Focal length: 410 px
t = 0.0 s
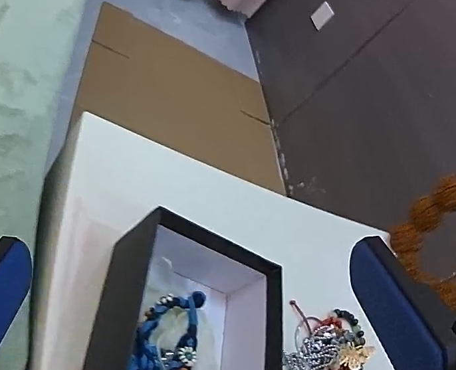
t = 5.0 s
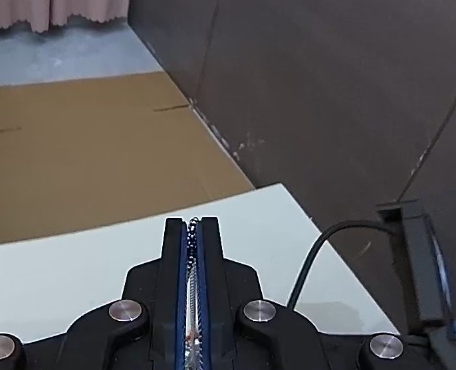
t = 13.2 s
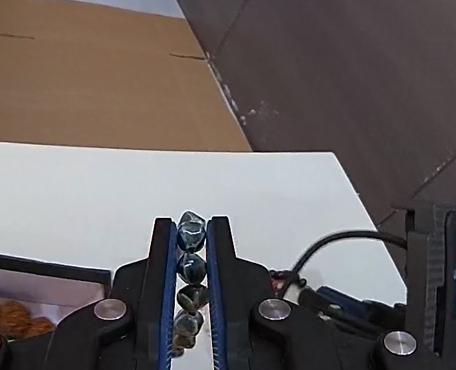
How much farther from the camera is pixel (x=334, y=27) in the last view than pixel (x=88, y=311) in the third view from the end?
602 mm
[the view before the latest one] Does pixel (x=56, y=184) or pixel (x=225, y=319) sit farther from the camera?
pixel (x=56, y=184)
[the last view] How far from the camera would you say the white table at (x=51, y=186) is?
262 mm
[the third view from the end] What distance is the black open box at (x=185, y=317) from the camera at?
256 mm
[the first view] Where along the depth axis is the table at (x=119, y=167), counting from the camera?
304 mm
